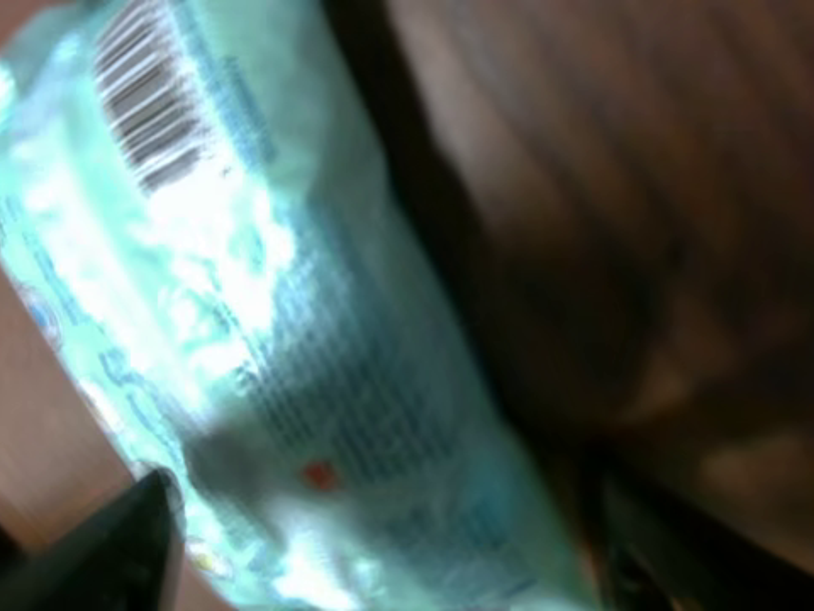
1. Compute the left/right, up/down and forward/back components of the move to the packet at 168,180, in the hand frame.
2.4 cm left, then 5.7 cm up, then 0.5 cm back
